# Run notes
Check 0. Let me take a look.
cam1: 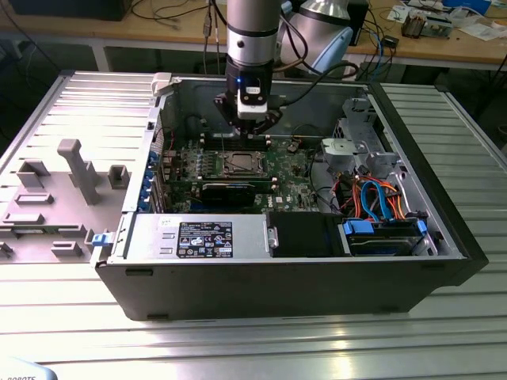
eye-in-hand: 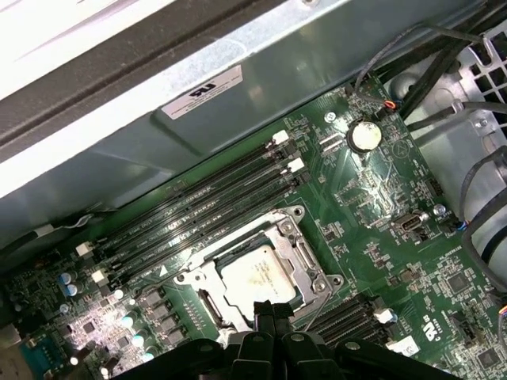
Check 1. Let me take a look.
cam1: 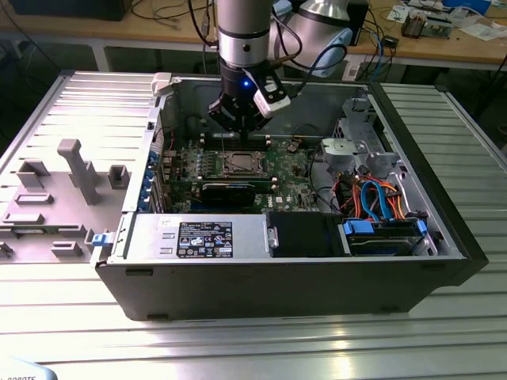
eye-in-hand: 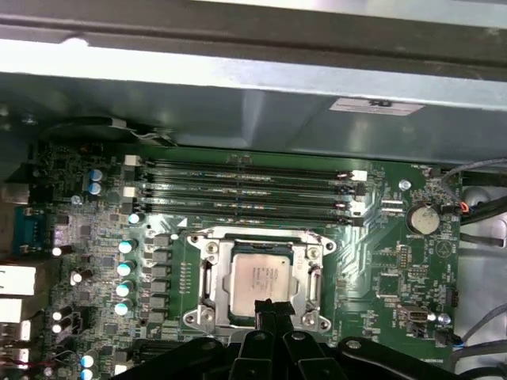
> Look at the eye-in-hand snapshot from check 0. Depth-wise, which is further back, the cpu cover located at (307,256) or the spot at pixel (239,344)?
the cpu cover located at (307,256)
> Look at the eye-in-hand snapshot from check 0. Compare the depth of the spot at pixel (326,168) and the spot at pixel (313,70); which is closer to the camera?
the spot at pixel (313,70)
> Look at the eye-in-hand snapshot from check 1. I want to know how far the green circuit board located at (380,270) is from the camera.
22.3 centimetres
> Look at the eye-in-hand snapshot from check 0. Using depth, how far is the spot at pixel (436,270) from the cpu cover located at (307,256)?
9.4 centimetres
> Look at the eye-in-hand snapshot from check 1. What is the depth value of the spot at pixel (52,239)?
21.2 centimetres
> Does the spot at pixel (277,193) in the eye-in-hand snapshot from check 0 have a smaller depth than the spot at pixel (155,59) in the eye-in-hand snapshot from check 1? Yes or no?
no
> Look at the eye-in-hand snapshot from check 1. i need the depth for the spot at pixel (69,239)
21.3 centimetres
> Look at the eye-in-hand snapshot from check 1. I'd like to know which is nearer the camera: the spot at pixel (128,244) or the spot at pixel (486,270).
the spot at pixel (128,244)
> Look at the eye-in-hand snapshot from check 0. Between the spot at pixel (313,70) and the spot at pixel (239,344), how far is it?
12.9 centimetres
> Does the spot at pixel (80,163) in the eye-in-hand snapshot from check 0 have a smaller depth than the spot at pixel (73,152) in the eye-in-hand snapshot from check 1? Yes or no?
yes
